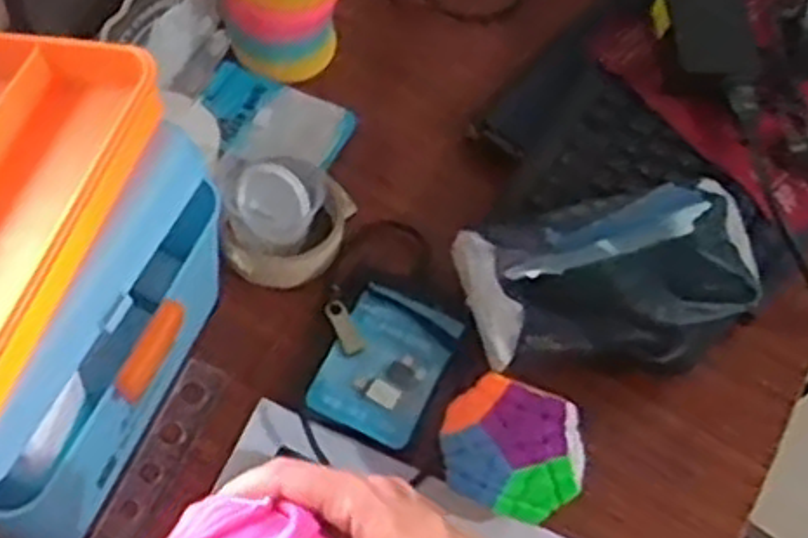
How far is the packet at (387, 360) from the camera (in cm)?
63.7
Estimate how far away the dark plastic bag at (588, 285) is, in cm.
60.8
